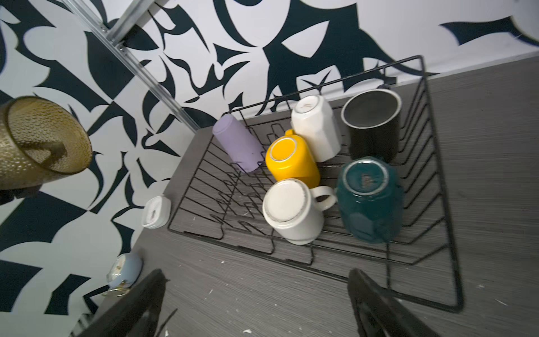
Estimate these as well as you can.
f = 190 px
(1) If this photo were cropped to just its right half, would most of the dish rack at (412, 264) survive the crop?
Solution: yes
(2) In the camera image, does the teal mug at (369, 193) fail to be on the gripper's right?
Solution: no
